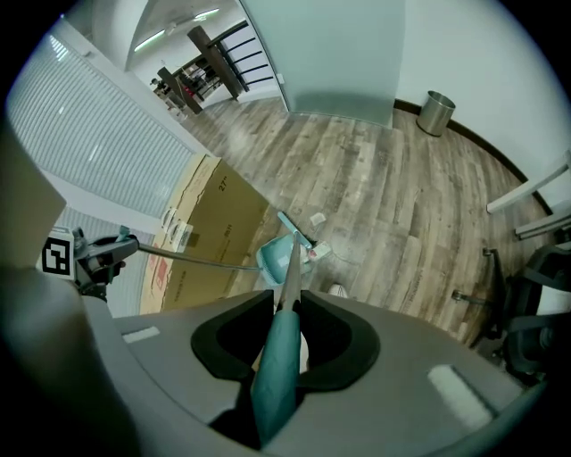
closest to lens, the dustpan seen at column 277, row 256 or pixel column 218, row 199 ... Pixel column 218, row 199
